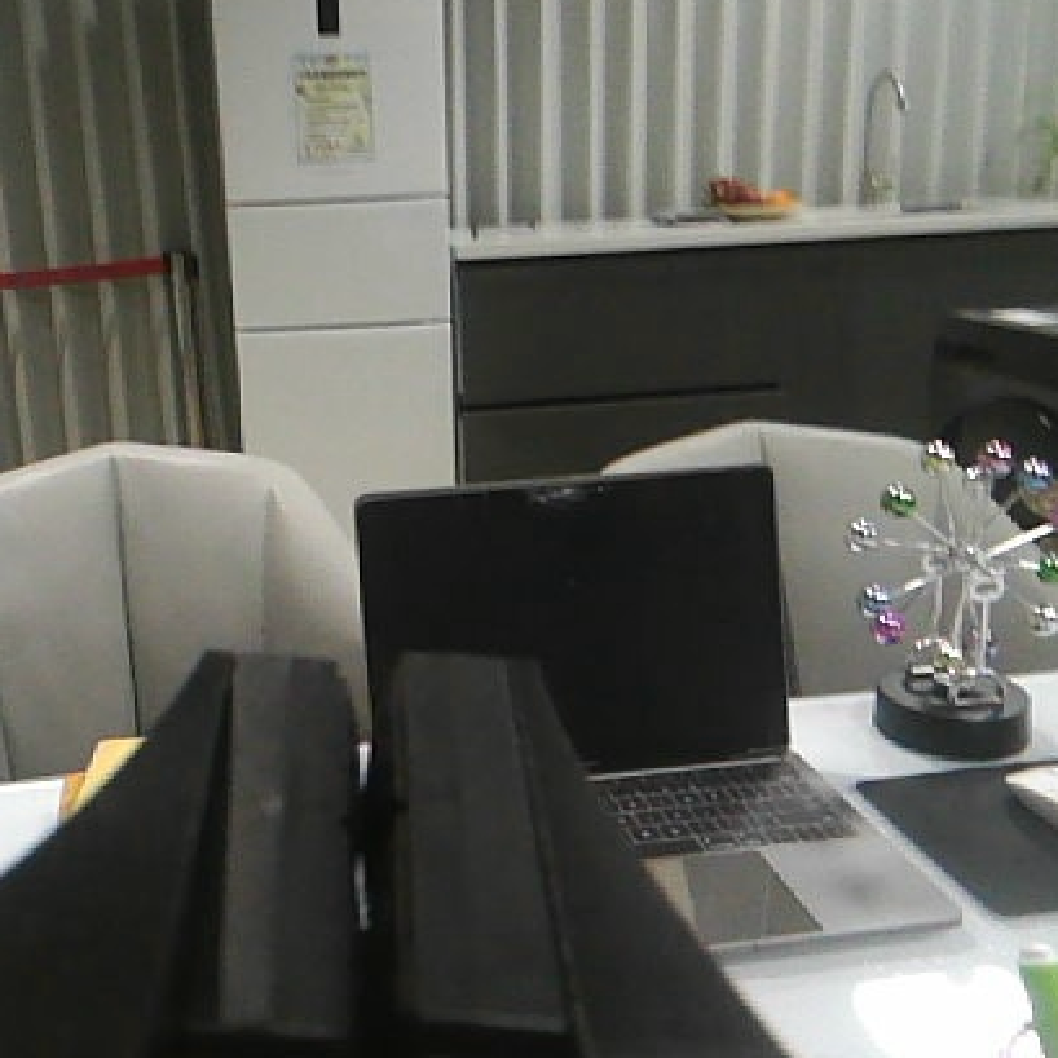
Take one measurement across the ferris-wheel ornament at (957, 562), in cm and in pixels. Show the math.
Real size ≈ 22.6 cm
Edge pixels: (910, 747), (989, 441)
Size in the image = √((989 - 910)² + (747 - 441)²) = 316 px
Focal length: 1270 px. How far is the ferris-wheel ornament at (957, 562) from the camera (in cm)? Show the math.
Distance = focal length × real size / size in the image = 1270 × 22.6 / 316 = 90.8 cm
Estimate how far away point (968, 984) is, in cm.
66.8
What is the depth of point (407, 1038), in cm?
7.2
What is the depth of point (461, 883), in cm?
8.4
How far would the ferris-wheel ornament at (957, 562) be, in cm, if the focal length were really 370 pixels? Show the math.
Distance = focal length × real size / size in the image = 370 × 22.6 / 316 = 26.5 cm
